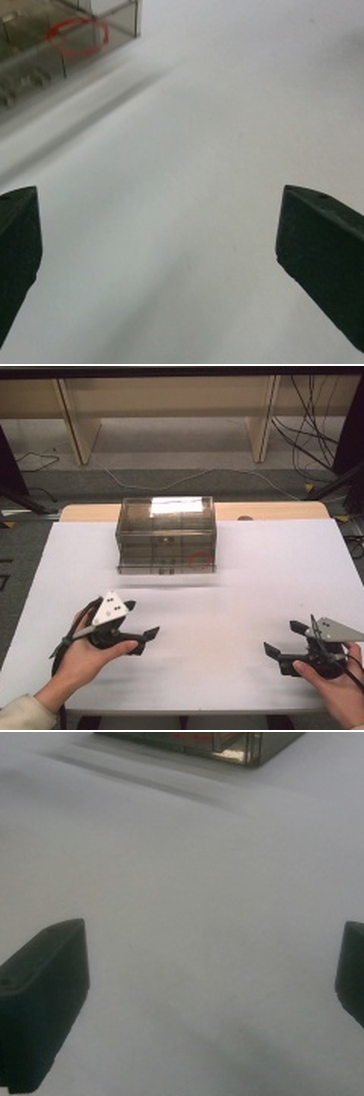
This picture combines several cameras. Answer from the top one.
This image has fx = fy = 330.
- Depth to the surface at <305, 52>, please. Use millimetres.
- 335 millimetres.
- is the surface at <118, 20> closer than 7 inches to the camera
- No.
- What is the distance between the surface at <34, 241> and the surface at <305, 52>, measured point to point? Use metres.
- 0.327 metres.
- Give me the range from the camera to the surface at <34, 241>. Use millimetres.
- 85 millimetres.
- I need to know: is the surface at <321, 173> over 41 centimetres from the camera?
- No.
